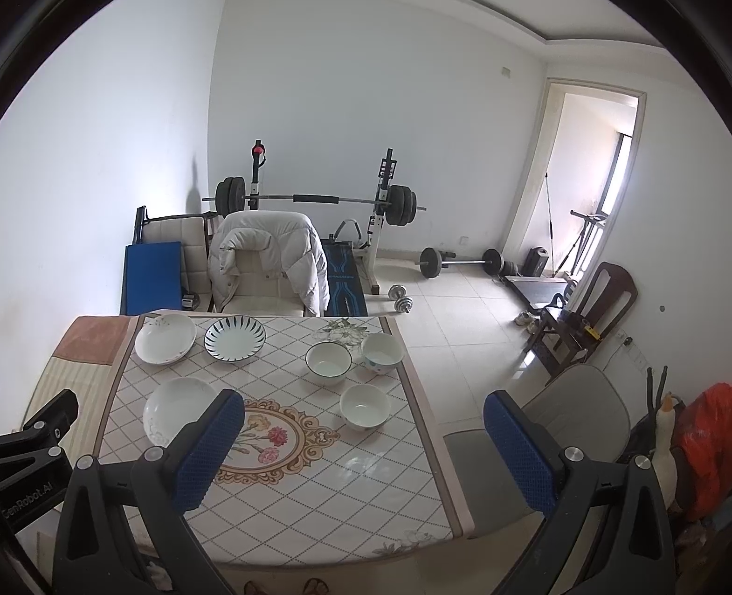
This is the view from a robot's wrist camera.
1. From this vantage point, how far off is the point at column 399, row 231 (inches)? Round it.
103 inches.
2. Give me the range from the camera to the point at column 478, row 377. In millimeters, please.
1693 millimeters.
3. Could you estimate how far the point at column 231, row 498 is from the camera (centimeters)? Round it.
40 centimeters.
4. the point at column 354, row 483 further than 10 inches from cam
Yes.
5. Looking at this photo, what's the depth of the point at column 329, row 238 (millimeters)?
2439 millimeters.
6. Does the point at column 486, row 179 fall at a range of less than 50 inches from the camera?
No.
